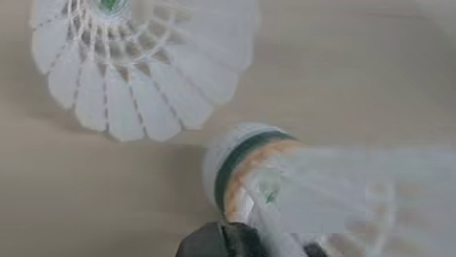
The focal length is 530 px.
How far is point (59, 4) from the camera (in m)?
0.16
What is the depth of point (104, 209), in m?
0.13
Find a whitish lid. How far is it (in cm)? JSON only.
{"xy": [224, 156], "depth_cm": 13.4}
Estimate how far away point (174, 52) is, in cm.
16.9
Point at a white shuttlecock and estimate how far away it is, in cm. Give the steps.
Location: (146, 16)
Opposite edges: (31, 22), (257, 22)
Span in pixels = 257 - 31 = 226 px
Physical span ≈ 7.1 cm
Distance from the camera = focal length · physical span / span in pixels = 530 · 7.1 / 226 = 16.7 cm
